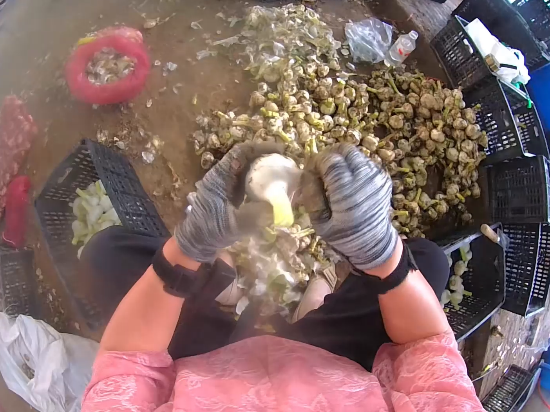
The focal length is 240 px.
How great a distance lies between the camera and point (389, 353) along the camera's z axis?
28.8 centimetres

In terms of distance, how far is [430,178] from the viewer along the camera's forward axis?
0.757m

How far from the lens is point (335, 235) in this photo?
210 mm

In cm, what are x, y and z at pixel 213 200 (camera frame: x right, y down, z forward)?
(-5.5, -0.5, 21.4)

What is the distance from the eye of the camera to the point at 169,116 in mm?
681

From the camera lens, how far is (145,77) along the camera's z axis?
0.644m

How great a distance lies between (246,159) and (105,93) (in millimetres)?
786

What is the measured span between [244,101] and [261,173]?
0.569 m

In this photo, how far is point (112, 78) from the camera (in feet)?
2.014

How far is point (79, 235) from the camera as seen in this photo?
1.711 ft

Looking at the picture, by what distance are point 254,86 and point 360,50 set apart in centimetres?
43.2

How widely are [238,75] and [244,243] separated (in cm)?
54.0

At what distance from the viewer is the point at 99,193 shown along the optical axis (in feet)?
1.947

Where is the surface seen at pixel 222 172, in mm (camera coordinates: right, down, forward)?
(-48, -31, 217)

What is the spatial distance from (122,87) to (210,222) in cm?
75.1

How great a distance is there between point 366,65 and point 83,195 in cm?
105.5

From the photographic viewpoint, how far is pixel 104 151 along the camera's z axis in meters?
0.515

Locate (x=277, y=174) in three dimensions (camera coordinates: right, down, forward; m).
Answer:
(0.002, -0.029, 0.217)
